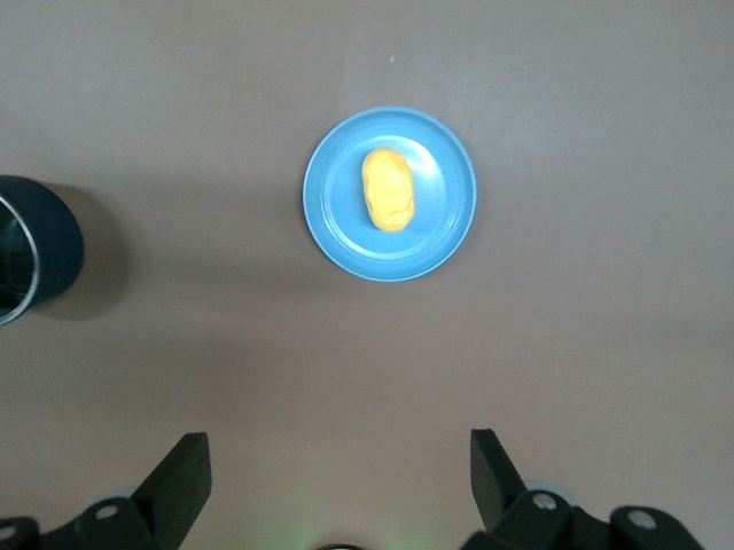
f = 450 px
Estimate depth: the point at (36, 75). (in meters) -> 0.50 m.
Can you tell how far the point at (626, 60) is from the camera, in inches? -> 19 in.
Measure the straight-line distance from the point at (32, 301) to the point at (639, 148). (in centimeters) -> 71 cm.
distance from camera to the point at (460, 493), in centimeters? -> 64 cm.
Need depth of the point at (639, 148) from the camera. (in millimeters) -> 508 mm.
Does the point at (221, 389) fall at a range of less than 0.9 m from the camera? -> Yes.
